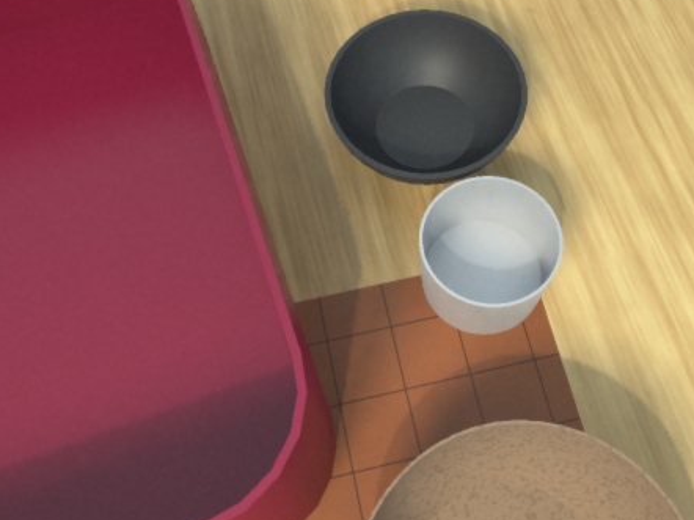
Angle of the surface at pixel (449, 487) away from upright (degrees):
31
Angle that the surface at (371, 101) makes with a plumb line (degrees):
49
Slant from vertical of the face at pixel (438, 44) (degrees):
30
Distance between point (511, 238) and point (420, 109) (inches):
4
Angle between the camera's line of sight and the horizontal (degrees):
67
